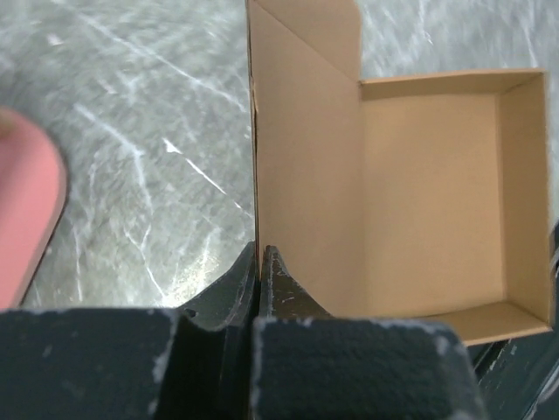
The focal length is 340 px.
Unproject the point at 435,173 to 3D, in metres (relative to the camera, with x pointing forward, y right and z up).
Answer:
(0.381, 0.176, 0.043)

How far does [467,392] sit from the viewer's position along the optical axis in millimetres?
30

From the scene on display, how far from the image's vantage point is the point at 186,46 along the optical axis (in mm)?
422

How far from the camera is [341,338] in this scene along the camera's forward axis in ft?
0.11

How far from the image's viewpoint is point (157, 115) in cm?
40.7

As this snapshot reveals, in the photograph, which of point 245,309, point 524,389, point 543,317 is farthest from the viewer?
point 524,389

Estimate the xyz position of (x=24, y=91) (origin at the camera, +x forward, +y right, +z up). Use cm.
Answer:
(39.8, -30.0, 14.2)

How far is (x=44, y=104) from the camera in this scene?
1.306ft

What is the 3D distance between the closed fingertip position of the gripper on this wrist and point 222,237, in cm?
25.0

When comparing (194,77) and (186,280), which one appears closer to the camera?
(186,280)

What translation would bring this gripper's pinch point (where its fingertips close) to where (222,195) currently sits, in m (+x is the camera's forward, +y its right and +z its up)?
(0.250, -0.059, 0.037)

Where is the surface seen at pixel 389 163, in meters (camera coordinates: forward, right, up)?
(0.377, 0.122, 0.054)

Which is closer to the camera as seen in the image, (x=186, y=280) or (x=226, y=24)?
(x=186, y=280)

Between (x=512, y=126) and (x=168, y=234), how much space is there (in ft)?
1.30

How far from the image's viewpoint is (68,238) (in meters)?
0.38

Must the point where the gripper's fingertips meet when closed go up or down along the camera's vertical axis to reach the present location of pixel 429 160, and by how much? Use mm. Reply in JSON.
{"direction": "up", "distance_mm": 75}

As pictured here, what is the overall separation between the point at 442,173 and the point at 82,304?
424mm

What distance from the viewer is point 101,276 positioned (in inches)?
14.80

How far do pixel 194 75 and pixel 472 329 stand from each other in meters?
0.43

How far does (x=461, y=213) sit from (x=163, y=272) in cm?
34.3

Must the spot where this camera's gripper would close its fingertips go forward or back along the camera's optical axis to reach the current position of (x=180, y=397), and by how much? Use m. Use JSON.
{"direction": "back", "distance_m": 0.108}

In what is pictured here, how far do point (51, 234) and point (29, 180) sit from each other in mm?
60

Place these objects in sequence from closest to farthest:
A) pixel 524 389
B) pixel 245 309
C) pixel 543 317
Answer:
1. pixel 245 309
2. pixel 543 317
3. pixel 524 389

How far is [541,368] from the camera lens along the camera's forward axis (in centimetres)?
39.7

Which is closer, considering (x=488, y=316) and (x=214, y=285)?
(x=214, y=285)

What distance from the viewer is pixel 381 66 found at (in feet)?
1.44

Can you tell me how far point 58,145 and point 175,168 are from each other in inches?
5.45
